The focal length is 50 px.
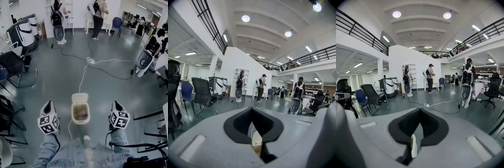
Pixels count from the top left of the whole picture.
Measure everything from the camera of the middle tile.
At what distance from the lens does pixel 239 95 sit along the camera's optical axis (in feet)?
7.38

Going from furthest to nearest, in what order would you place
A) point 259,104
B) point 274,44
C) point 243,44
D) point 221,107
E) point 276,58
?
point 276,58, point 243,44, point 274,44, point 259,104, point 221,107

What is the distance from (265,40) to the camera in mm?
4595

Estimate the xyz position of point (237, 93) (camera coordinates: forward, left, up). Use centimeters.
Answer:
(221.4, 65.5, -43.2)

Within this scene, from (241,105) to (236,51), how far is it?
12.322 ft

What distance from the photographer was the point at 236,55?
3.31 meters

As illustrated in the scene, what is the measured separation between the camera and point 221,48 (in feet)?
10.35

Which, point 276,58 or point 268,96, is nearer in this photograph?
point 268,96

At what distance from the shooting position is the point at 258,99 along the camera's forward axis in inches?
116.98

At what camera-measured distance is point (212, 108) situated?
1347 millimetres

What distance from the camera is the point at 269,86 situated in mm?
4072

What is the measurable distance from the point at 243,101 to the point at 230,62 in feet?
9.16

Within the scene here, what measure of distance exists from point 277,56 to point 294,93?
7021mm

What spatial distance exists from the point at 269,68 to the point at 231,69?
4757 millimetres

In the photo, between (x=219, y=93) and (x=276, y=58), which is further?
(x=276, y=58)

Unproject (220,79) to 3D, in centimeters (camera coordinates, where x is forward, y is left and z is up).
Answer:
(216.9, 154.2, 22.8)

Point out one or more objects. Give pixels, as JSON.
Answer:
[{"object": "trash bin", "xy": [257, 139]}]

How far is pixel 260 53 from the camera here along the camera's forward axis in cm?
725.8
